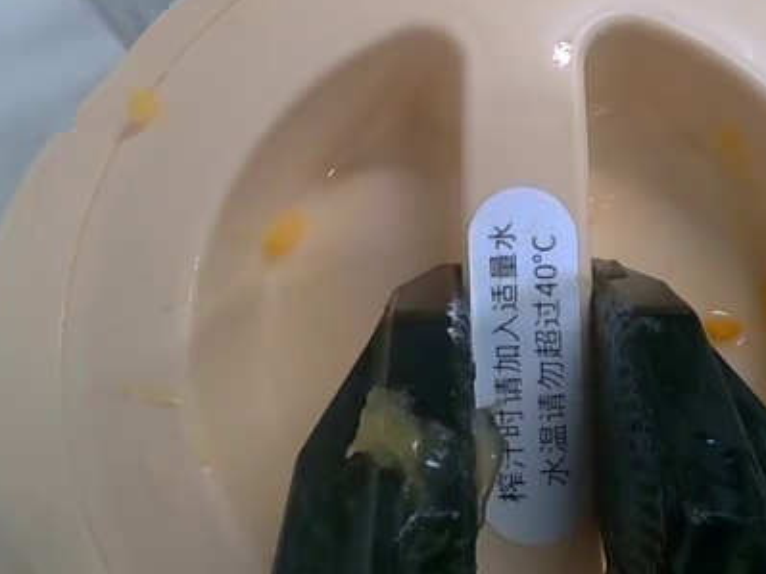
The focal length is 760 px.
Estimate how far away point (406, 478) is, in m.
0.063
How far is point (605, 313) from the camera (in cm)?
8.4
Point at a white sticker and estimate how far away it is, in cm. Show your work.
Pixel: (521, 359)
Endpoints: (519, 188), (541, 542)
Span in pixels = √((541 - 519)² + (542 - 188)²) = 355 px
True span ≈ 4.1 cm
Distance from the camera = focal length · true span / span in pixels = 760 · 4.1 / 355 = 8.8 cm
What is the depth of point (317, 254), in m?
0.114
